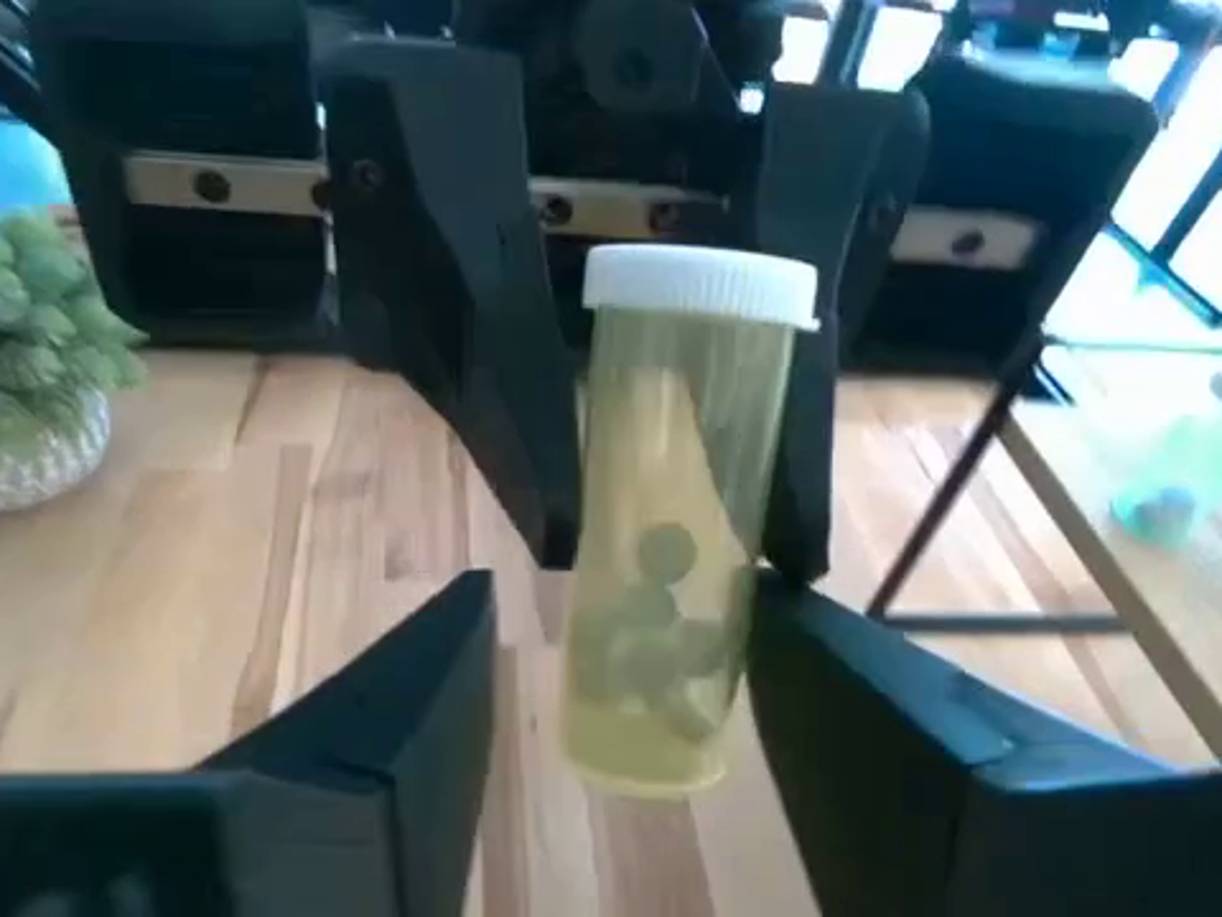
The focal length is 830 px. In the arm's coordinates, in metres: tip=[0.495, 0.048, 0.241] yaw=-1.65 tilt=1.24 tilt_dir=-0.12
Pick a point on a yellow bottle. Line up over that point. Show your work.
Yellow bottle: pixel (703, 309)
Going straight down, the gripper lands at: (634, 599)
Offset right in the picture ≈ 0.001 m
Offset up in the picture ≈ 0.005 m
Picture right, in the arm's axes = (cos(yaw), sin(yaw)) = (cos(-1.65), sin(-1.65)) = (-0.079, -0.997)
Picture up, in the arm's axes = (-sin(yaw), cos(yaw)) = (0.997, -0.079)
Move = offset right × picture right + offset up × picture up = 0.001 × (-0.079, -0.997) + 0.005 × (0.997, -0.079) = (0.005, -0.001) m
Goal = tip + move = (0.495, 0.048) + (0.005, -0.001) = (0.500, 0.047) m
Distance to move = √(0.005² + (-0.001)²) = 0.005 m
Lined up before the move (within 0.02 m)? 0.005 < 0.02, so yes
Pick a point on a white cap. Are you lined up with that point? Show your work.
White cap: pixel (658, 278)
Going straight down, the gripper lands at: (634, 599)
Offset right in the picture ≈ -0.005 m, after correcting for the viewing angle (in raw pixels, the point is right of the landing spot)
Offset up in the picture ≈ 0.008 m
Picture right, in the arm's axes = (cos(yaw), sin(yaw)) = (cos(-1.65), sin(-1.65)) = (-0.079, -0.997)
Picture up, in the arm's axes = (-sin(yaw), cos(yaw)) = (0.997, -0.079)
Move = offset right × picture right + offset up × picture up = -0.005 × (-0.079, -0.997) + 0.008 × (0.997, -0.079) = (0.008, 0.004) m
Goal = tip + move = (0.495, 0.048) + (0.008, 0.004) = (0.503, 0.052) m
Distance to move = √(0.008² + 0.004²) = 0.009 m
Lined up (within 0.02 m)? 0.009 < 0.02, so yes
